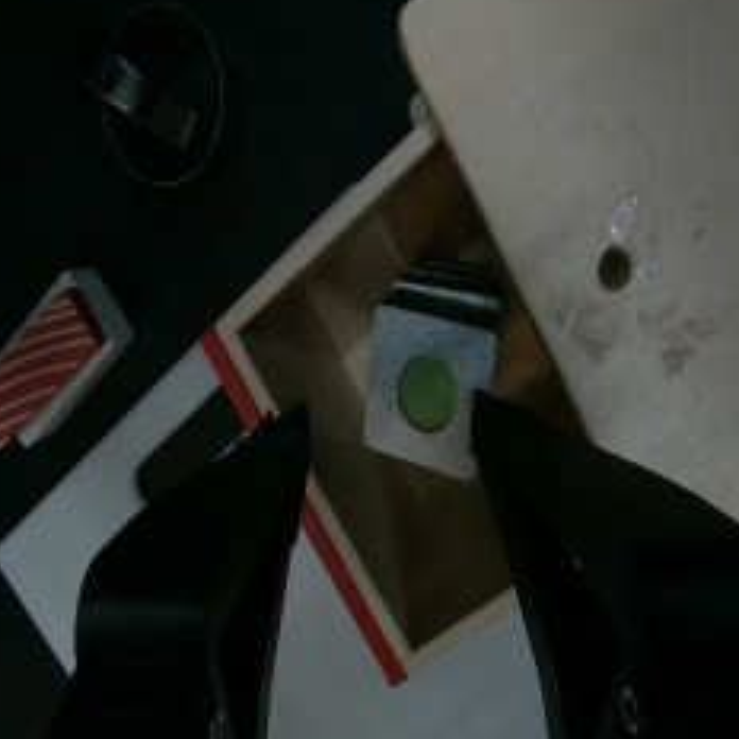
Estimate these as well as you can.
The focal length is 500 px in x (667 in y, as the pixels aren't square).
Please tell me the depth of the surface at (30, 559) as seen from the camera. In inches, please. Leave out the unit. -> 11.5
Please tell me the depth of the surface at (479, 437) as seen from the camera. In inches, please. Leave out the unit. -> 5.7
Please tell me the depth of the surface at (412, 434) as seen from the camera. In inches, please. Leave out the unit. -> 6.5
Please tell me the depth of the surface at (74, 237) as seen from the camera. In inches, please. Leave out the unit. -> 10.2
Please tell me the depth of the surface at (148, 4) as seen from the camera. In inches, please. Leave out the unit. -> 8.5
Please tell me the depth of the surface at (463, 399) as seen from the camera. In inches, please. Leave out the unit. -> 6.2
